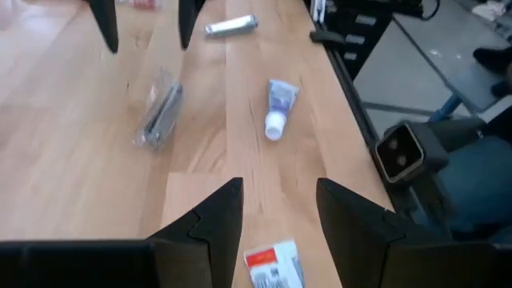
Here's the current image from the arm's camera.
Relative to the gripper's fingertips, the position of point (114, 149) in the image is higher.
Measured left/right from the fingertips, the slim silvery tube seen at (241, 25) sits 1.4 inches to the left.
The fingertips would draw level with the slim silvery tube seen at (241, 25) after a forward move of 11.6 inches.
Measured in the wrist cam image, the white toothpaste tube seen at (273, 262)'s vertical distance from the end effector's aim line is 3.0 inches down.
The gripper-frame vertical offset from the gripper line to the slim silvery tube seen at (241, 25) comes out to 3.6 inches up.
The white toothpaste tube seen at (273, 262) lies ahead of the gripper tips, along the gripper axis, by 1.6 inches.
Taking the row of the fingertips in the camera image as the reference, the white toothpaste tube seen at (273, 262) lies below it.
